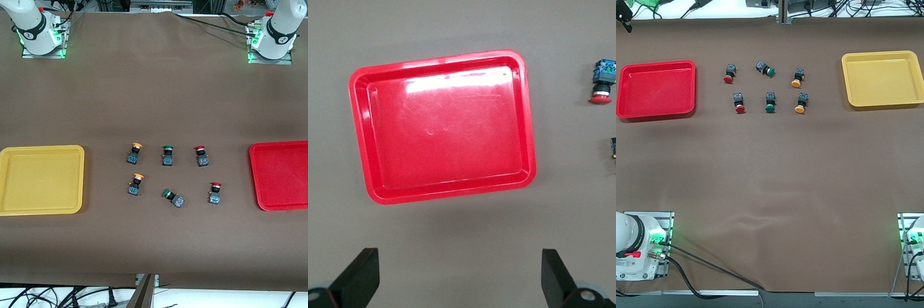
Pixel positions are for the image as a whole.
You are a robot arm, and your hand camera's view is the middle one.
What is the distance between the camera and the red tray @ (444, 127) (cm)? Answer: Roughly 54.8 centimetres.
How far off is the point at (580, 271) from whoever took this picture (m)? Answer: Its depth is about 0.583 metres.
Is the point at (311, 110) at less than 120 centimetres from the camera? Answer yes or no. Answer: Yes
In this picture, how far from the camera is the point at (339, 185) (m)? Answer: 0.577 metres or so.
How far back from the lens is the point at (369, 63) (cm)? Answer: Around 53.8 centimetres.
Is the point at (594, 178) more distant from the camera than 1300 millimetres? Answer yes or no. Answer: No
